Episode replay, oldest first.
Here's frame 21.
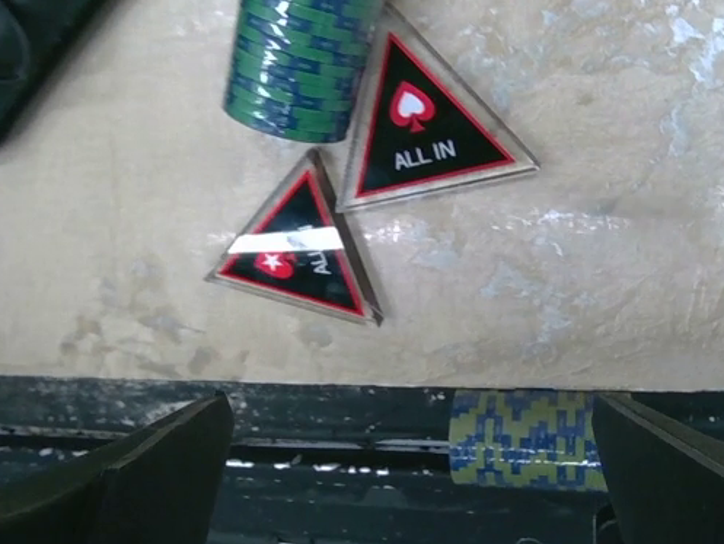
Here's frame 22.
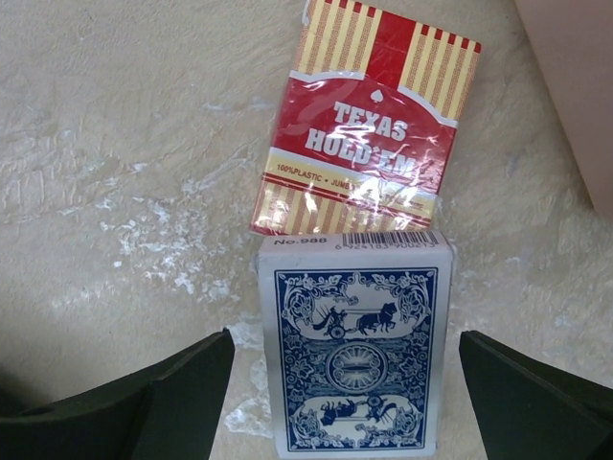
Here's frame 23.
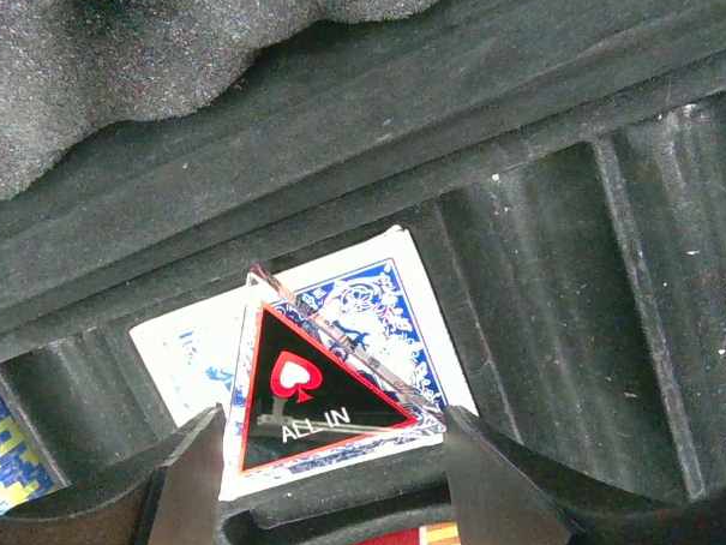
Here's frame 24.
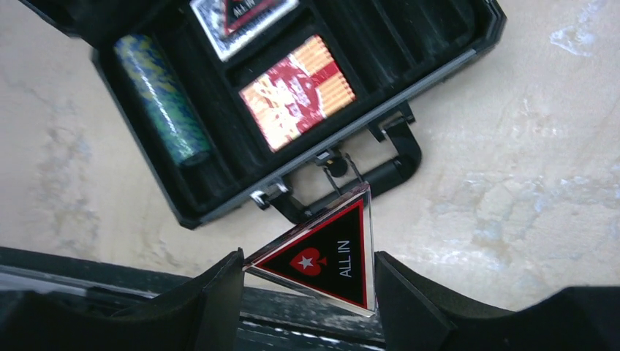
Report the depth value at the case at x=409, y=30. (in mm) Around 268 millimetres
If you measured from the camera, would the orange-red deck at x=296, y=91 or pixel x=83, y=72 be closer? The orange-red deck at x=296, y=91
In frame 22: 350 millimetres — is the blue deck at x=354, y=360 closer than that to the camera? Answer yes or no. Yes
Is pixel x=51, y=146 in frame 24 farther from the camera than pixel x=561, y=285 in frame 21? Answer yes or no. Yes
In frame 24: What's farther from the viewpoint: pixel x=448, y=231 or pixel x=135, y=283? Pixel x=135, y=283
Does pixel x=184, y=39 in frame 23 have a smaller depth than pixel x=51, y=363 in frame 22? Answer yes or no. Yes
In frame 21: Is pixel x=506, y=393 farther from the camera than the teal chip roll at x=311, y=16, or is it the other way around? Pixel x=506, y=393
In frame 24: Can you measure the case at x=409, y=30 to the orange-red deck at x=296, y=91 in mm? Around 110 millimetres
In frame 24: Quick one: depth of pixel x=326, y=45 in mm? Around 275 millimetres
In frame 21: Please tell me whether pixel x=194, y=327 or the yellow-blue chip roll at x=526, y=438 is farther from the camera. Pixel x=194, y=327
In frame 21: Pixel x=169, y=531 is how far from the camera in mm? Around 113 millimetres
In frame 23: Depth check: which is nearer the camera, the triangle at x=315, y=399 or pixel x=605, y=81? Pixel x=605, y=81
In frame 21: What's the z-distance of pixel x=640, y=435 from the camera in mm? Around 113 millimetres
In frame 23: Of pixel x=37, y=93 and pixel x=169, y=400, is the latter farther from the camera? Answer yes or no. Yes
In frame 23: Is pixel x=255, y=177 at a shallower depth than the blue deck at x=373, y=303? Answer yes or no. Yes
